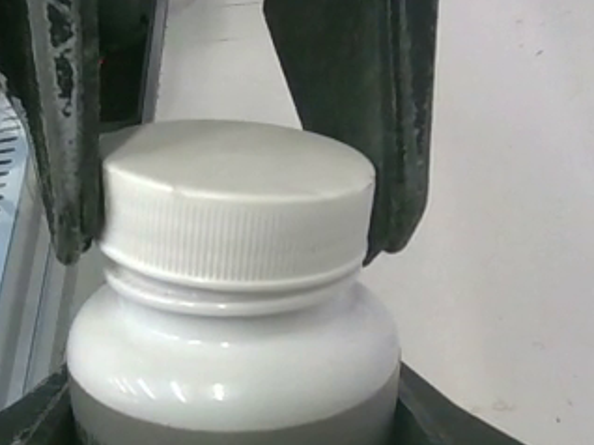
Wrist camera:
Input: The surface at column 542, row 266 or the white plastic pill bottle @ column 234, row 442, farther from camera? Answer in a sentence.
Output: Measured from the camera, the farther of the surface at column 542, row 266 and the white plastic pill bottle @ column 234, row 442 is the surface at column 542, row 266.
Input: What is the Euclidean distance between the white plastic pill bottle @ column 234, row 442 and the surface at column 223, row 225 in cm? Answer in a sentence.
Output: The straight-line distance between the white plastic pill bottle @ column 234, row 442 and the surface at column 223, row 225 is 2.8 centimeters.
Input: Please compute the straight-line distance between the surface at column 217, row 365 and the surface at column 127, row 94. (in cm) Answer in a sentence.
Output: Taking depth into account, the surface at column 217, row 365 and the surface at column 127, row 94 are 46.2 centimeters apart.
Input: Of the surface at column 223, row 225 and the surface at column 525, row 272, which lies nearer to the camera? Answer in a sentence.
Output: Between the surface at column 223, row 225 and the surface at column 525, row 272, the one closer to the camera is the surface at column 223, row 225.
